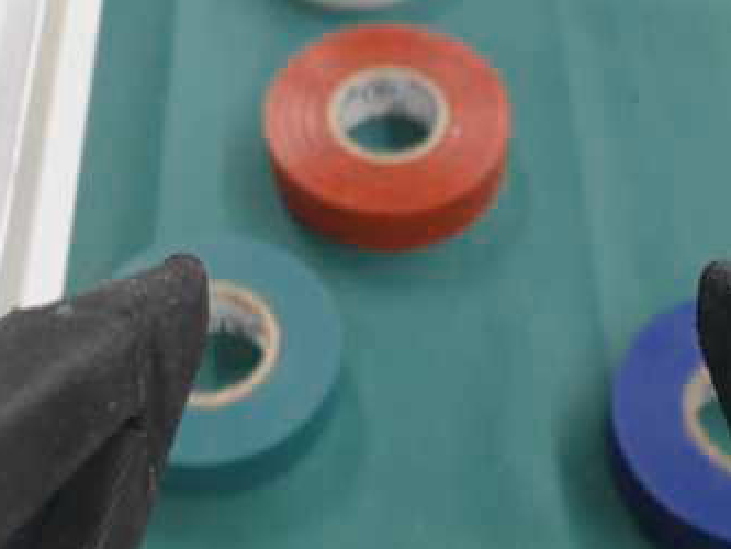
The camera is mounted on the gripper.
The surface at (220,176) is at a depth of 42.3 centimetres.
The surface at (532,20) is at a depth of 46.1 centimetres.
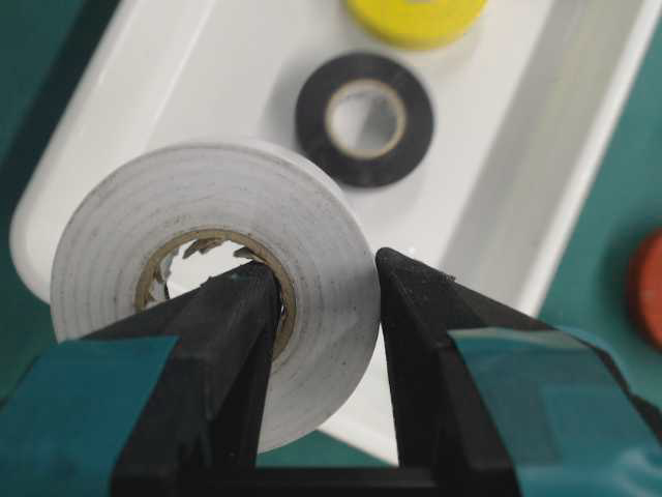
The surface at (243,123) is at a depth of 32.6 centimetres.
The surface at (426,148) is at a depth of 30.6 centimetres.
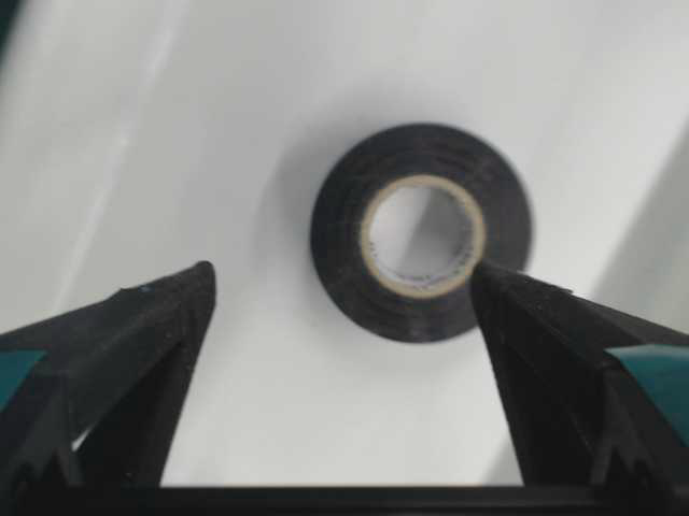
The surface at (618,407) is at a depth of 9.5 centimetres.
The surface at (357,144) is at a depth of 20.2 centimetres.
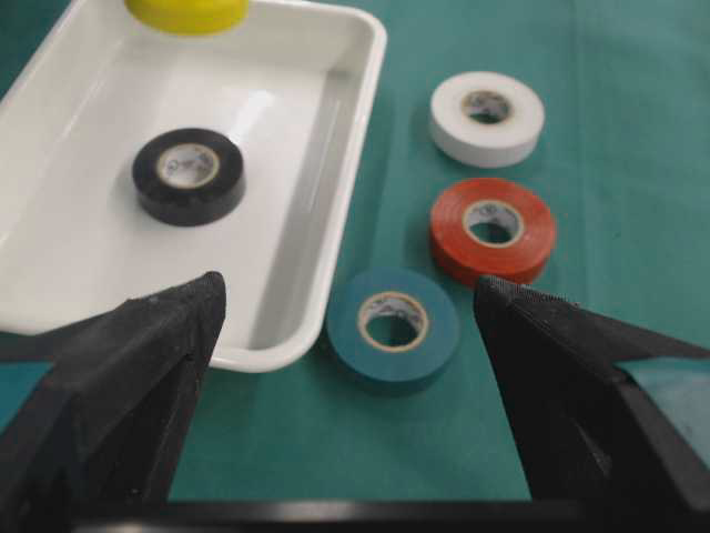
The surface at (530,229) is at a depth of 41.1 centimetres.
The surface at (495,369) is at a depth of 15.3 centimetres.
